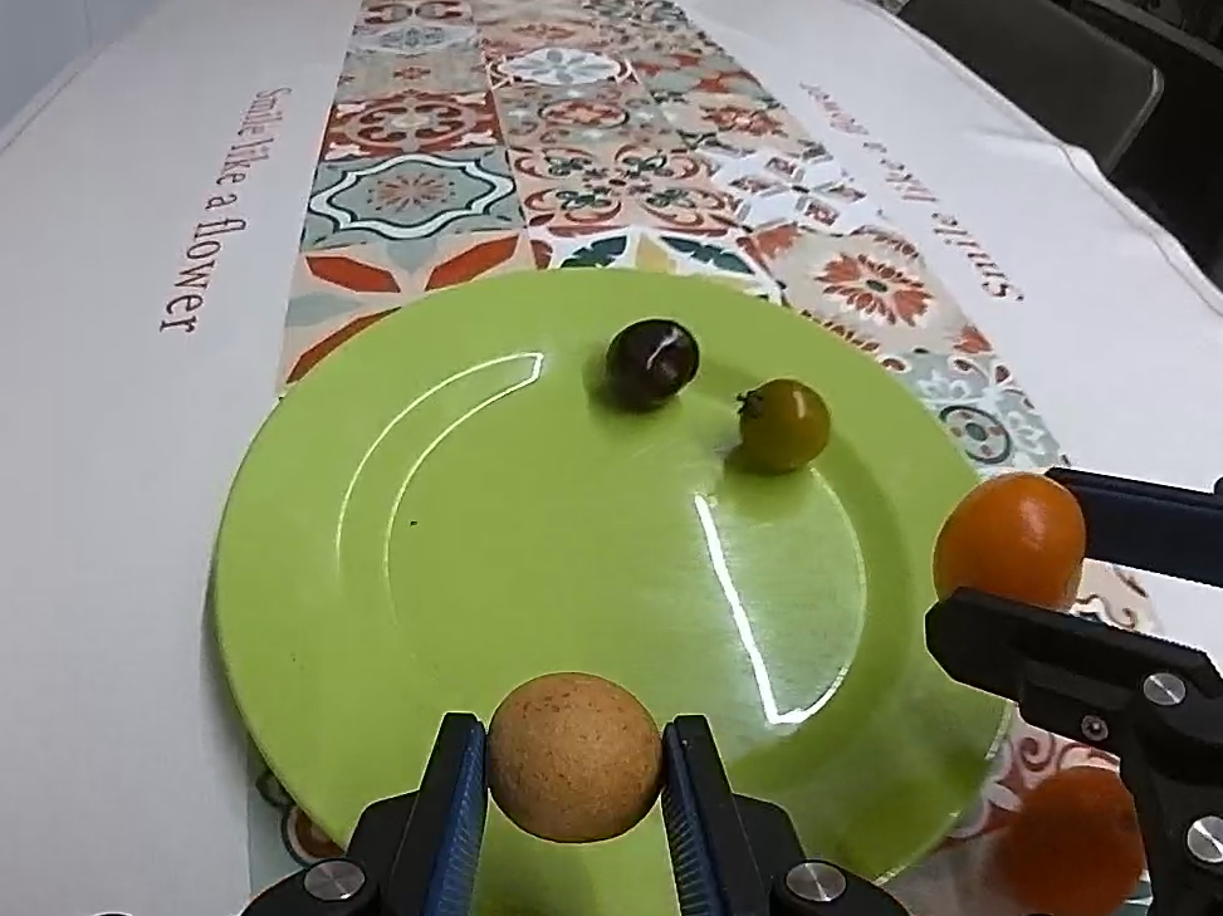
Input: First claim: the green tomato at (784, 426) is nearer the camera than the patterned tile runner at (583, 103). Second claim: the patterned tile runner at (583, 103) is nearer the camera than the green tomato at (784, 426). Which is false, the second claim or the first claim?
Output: The second claim
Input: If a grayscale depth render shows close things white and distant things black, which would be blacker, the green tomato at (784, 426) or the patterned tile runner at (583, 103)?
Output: The patterned tile runner
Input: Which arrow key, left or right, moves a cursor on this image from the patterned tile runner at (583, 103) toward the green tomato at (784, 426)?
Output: Right
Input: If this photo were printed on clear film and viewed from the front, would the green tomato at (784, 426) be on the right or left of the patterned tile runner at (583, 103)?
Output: Right
